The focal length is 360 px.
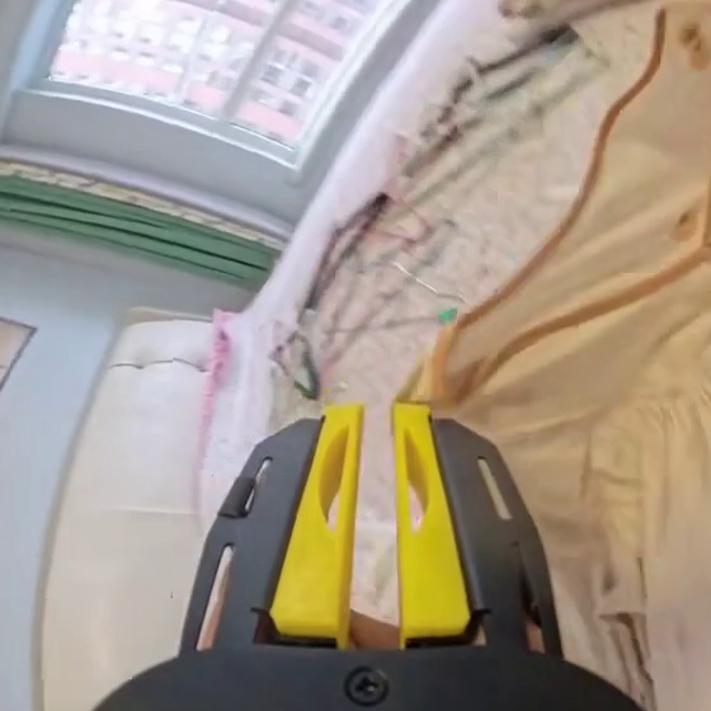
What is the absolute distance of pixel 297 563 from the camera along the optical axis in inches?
2.62

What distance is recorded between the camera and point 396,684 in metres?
0.039

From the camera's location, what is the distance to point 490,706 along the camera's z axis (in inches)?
1.32

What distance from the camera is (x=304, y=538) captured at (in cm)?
7.2

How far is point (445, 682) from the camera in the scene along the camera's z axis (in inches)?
1.50

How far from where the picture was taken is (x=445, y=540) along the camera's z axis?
7.0 centimetres

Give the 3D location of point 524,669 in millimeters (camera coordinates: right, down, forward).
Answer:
(27, 49, 38)

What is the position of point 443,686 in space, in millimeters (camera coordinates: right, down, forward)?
(13, 49, 38)

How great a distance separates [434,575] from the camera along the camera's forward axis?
0.062 meters

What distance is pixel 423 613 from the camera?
5.5cm

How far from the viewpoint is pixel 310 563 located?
66mm

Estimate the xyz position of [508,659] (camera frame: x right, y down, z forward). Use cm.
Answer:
(2.4, 4.8, 4.0)
